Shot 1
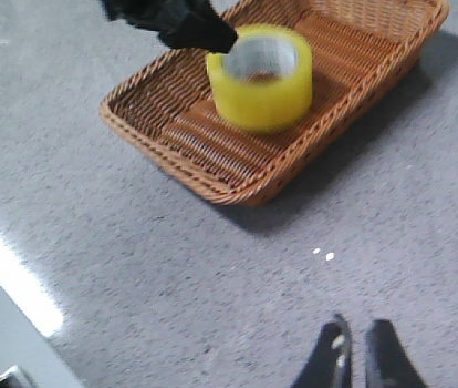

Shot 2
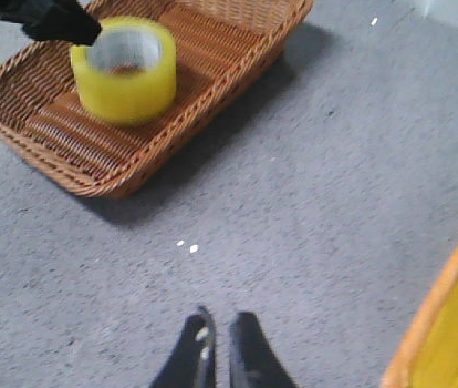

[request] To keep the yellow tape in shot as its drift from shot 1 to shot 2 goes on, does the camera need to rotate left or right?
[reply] left
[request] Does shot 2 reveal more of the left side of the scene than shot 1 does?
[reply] no
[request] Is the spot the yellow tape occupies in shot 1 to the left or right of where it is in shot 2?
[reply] right
